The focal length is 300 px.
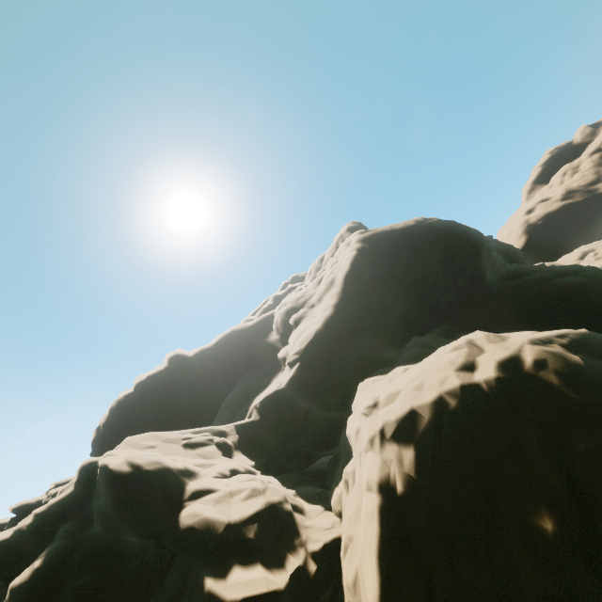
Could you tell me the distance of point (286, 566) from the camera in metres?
7.94

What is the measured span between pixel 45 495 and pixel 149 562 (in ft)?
37.6

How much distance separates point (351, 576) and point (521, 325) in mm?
18560

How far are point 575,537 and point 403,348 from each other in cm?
1291

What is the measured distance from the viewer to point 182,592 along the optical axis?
741 cm

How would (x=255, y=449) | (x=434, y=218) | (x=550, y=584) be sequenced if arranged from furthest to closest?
(x=434, y=218) → (x=255, y=449) → (x=550, y=584)

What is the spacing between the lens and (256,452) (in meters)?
17.2

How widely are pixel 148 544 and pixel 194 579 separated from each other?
2423mm

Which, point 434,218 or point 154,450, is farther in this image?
point 434,218

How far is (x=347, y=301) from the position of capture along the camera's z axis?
2277 centimetres

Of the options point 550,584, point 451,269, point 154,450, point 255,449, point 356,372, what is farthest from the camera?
point 451,269

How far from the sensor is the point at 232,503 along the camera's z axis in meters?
9.41

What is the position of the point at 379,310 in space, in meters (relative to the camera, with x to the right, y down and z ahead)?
(5.94, 0.75, 22.75)

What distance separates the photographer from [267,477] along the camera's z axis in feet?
41.8

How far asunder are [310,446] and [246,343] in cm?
1822

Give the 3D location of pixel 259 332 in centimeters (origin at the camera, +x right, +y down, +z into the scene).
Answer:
(-480, 361, 3453)

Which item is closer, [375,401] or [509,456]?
[509,456]

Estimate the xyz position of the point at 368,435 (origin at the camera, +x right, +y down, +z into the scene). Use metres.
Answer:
(2.29, 4.56, 10.23)

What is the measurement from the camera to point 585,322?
1719cm

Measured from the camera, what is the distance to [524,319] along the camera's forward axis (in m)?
20.2

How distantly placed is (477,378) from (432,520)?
4.04m

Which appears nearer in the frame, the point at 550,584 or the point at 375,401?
the point at 550,584

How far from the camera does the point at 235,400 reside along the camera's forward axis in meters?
25.0
